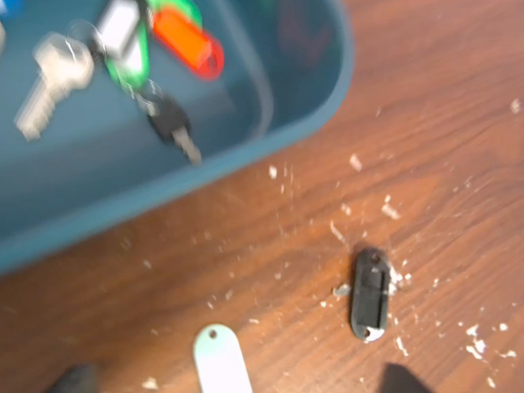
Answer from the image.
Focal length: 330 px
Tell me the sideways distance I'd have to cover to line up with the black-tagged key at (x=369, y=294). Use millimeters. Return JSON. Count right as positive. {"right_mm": 80}
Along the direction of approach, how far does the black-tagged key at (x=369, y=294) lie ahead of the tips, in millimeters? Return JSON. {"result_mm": 82}
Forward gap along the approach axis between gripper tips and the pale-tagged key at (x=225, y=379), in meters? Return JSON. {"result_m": 0.040}
